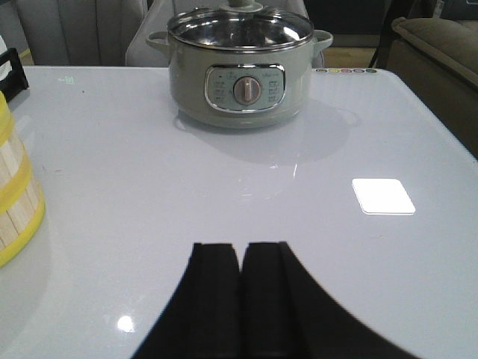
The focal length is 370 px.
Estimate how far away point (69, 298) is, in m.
0.353
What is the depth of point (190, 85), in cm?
56.5
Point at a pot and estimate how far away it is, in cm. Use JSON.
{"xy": [241, 60], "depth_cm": 51.8}
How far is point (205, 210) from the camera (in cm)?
45.0
